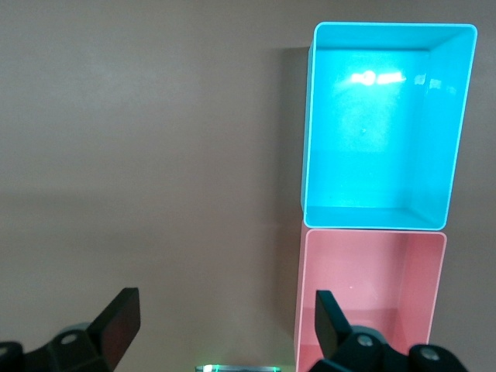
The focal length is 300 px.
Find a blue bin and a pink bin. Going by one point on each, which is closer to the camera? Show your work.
Blue bin: at (388, 83), depth ≈ 55.4 cm
Pink bin: at (381, 274), depth ≈ 62.6 cm
Comparison: 55.4 < 62.6
Answer: blue bin
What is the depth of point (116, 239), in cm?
62.2
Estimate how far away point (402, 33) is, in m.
0.47
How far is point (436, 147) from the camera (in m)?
0.52
